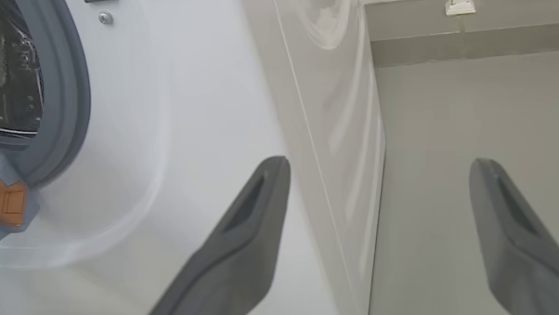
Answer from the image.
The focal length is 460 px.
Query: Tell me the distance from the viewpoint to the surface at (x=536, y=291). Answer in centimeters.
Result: 6.9 centimeters
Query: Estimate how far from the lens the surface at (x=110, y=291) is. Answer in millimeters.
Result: 471 millimeters
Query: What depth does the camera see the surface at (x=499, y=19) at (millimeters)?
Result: 907 millimeters
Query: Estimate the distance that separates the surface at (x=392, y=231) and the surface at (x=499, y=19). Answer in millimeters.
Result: 580 millimeters
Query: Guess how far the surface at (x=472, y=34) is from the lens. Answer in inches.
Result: 35.4 inches
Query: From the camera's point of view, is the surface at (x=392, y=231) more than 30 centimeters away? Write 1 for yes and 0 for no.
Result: 1
